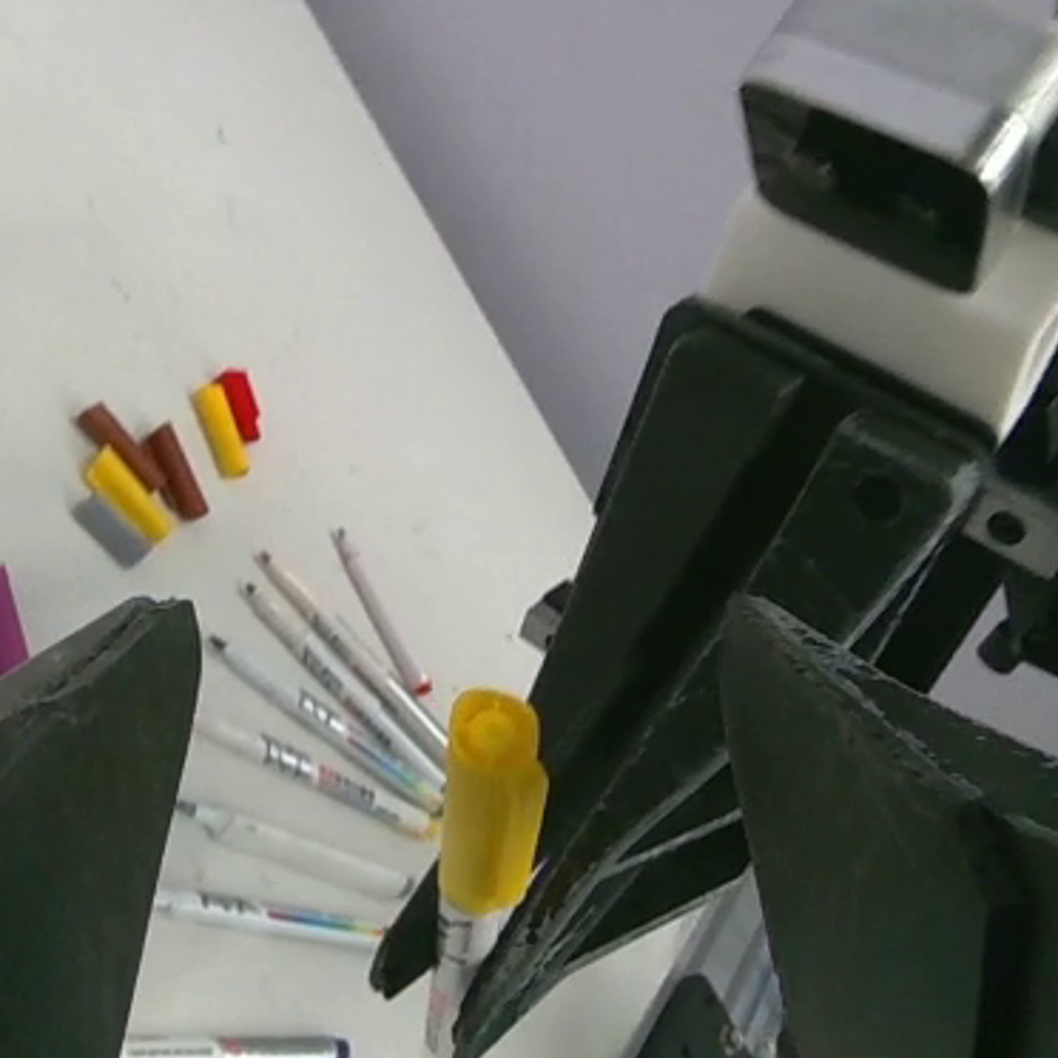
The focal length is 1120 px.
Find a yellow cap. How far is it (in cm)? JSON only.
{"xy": [493, 743], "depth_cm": 14.3}
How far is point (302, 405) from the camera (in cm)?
55.2
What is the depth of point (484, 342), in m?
0.72
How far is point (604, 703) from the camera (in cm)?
18.9
